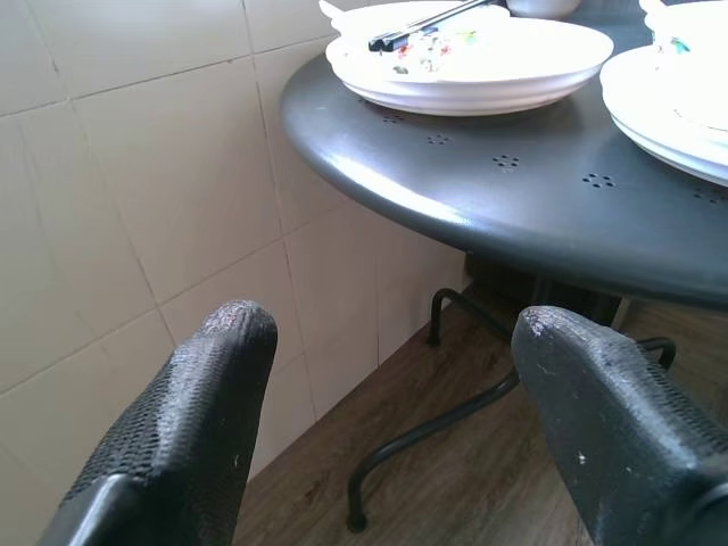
Q1. Guess how far the spot at pixel column 304, row 100 is from the lens. Answer in mm. Roughly is fine. Leave out the unit.
A1. 380

Q2. Going by depth from the camera, is the spot at pixel column 229, row 178 the nearer one relative to the spot at pixel column 303, row 242? True or false?
A2. True

Q3. Report the point-to-point distance between the spot at pixel column 190, row 97 and the spot at pixel column 305, row 378. Answer in mm. Roughly is fine. Leave out the unit.
A3. 525

Q4. Looking at this photo, is the spot at pixel column 305, row 378 or the spot at pixel column 371, row 172 farther from where the picture was taken?
A4. spot at pixel column 305, row 378

Q5. camera to the spot at pixel column 594, row 472 distance pls
Answer in mm. Roughly is fine. Leave out the unit.
A5. 73

Q6. How far is the spot at pixel column 190, row 97 from where the picture was taken, in mm? Roughly is fine. Leave out the unit.
A6. 454

Q7. So how far is the spot at pixel column 229, row 178 from the spot at pixel column 594, row 472, in mm? Roughly is fine. Leave out the unit.
A7. 516

